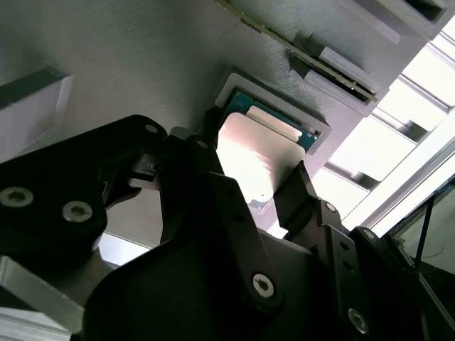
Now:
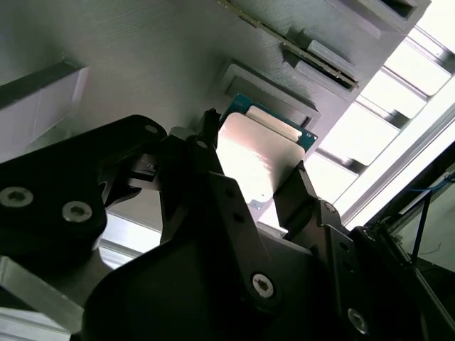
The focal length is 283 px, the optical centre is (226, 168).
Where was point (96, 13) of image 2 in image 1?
[80, 15]
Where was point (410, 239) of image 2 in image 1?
[413, 242]
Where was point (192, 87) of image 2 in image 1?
[188, 97]
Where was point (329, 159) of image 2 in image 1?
[338, 174]
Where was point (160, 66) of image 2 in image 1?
[152, 74]
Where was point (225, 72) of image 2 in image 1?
[224, 82]
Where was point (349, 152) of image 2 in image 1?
[360, 167]
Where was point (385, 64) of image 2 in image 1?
[403, 72]
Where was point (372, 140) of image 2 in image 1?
[385, 154]
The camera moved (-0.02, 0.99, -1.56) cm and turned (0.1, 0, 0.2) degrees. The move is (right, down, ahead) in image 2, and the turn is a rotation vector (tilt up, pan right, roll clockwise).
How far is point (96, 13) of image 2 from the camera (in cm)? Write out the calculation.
Match in image 1: (80, 15)
Lens distortion: small
With the camera's turn undone = (80, 15) rotated by (-0.1, 0, -0.2) degrees = (80, 16)
Parallax in x = 80 - 96 = -16 px
Pixels from centre = 80 - 226 = -146 px
Depth = (focal length * move right - pixels from centre * move ahead) / parallax = (283 * (-0.02) - (-146) * (-1.56)) / (-16) = (-5.66 - 227.76) / (-16) = -233.42 / (-16) = 14.6 cm
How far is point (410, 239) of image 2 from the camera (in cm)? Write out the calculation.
Match in image 1: (413, 242)
Lens distortion: small
With the camera's turn undone = (413, 242) rotated by (-0.1, 0, -0.2) degrees = (413, 242)
Parallax in x = 413 - 410 = 3 px, too small to triangulate
Depth ≈ 116.1 cm
